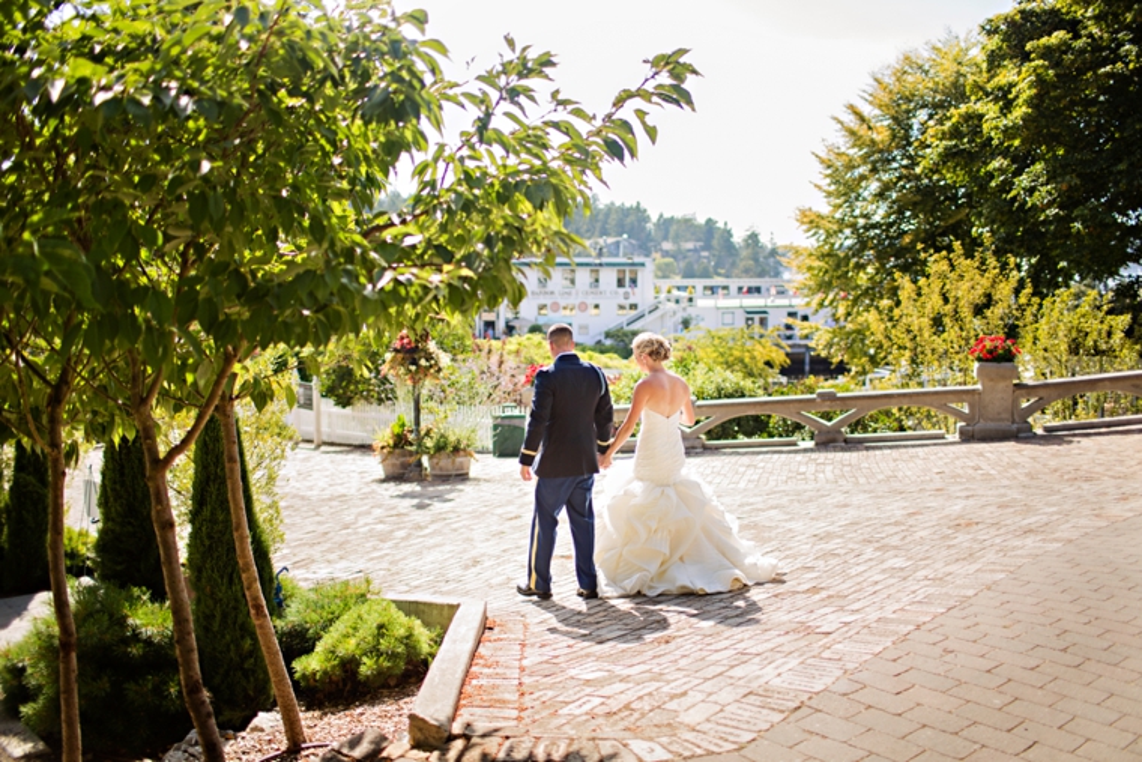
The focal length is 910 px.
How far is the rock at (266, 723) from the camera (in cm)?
522.3
